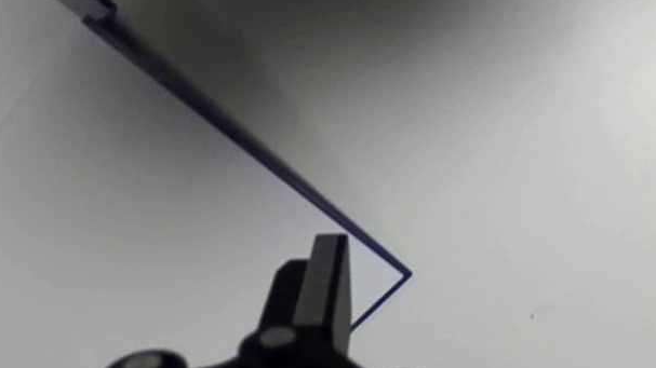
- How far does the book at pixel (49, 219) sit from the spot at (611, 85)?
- 301 millimetres.
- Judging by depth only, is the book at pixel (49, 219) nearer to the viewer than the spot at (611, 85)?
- No.
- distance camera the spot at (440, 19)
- 354 millimetres.
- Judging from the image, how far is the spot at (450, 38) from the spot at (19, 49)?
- 203 millimetres.
